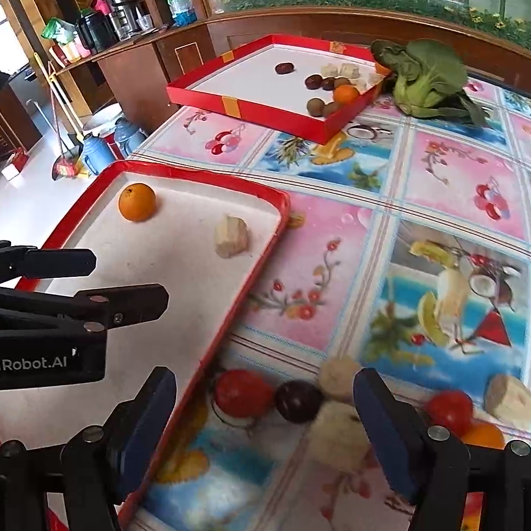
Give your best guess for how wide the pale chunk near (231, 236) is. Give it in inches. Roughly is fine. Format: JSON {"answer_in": 1}
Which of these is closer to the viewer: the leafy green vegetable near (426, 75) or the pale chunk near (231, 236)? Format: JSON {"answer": "pale chunk"}
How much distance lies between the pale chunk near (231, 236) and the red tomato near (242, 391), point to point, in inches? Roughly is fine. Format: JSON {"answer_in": 4}
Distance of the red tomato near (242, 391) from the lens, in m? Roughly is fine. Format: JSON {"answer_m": 0.16}
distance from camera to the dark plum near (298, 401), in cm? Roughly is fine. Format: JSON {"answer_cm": 16}
